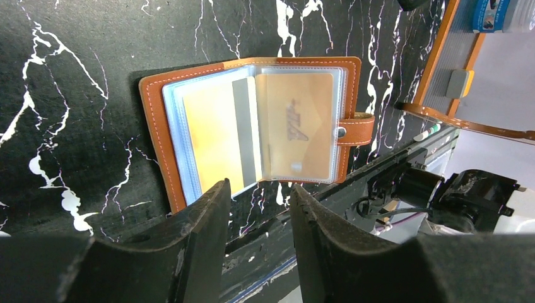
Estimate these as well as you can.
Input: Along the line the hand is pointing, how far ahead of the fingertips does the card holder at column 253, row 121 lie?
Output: 0.065 m
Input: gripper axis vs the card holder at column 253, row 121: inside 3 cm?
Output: yes
